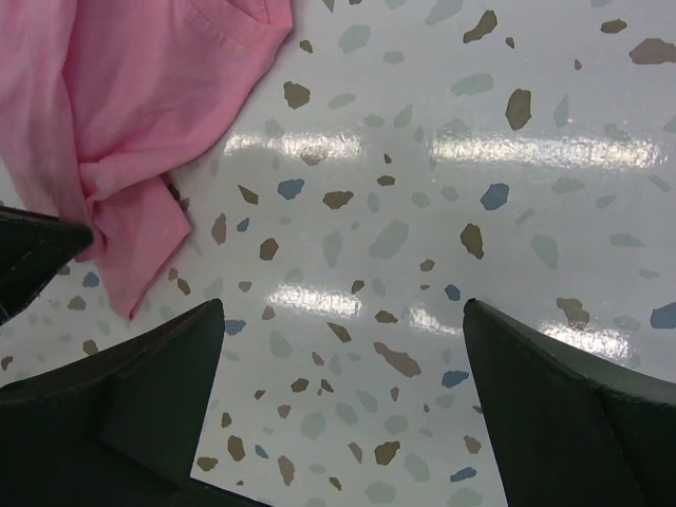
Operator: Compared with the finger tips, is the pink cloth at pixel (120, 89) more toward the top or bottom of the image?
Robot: Top
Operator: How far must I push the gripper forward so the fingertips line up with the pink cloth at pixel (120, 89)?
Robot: 15.1 cm
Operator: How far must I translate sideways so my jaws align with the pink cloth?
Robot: Left by 13.2 cm
